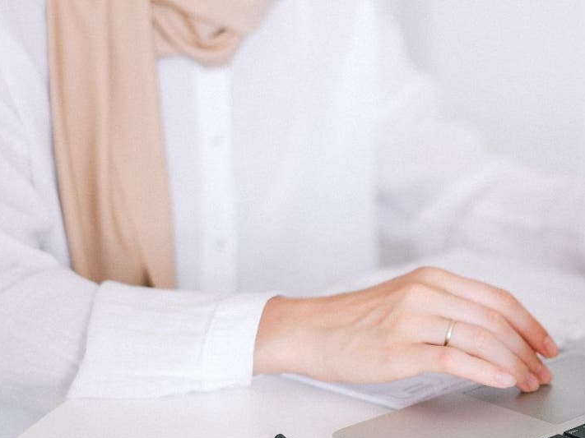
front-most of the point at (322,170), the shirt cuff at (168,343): The shirt cuff at (168,343).
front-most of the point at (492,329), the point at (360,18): The point at (492,329).
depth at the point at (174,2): 1.3 meters.
